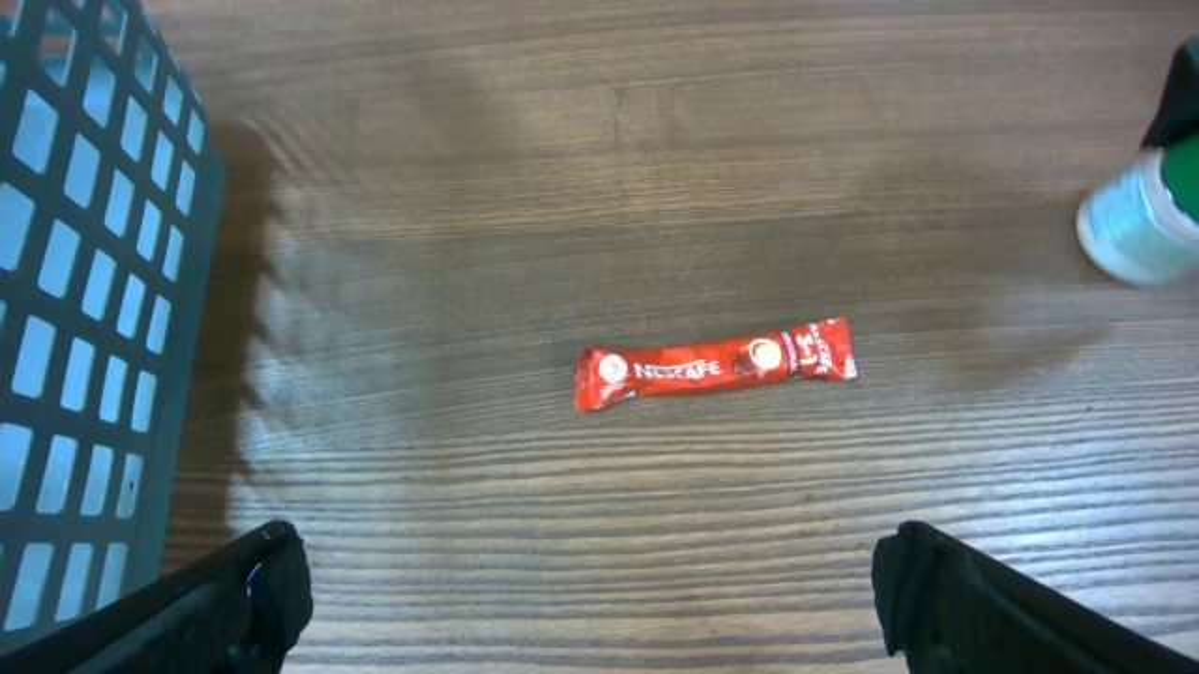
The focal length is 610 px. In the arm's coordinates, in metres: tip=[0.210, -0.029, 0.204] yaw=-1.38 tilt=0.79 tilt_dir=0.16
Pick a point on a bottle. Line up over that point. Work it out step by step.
Bottle: pixel (1136, 214)
Spot straight below the gripper: (582, 550)
Error right in the image ≈ 0.298 m
Error up in the image ≈ 0.175 m
Image right, in the arm's axes = (cos(yaw), sin(yaw)) = (cos(-1.38), sin(-1.38)) = (0.190, -0.982)
Image up, in the arm's axes = (-sin(yaw), cos(yaw)) = (0.982, 0.190)
Move = error right · image right + error up · image up = 0.298 · (0.190, -0.982) + 0.175 · (0.982, 0.190) = (0.228, -0.259) m
Goal = tip + move = (0.210, -0.029) + (0.228, -0.259) = (0.438, -0.288) m
Distance to move = √(0.228² + (-0.259)²) = 0.345 m
Lined up before the move (within 0.02 m)? 0.345 ≥ 0.02, so no
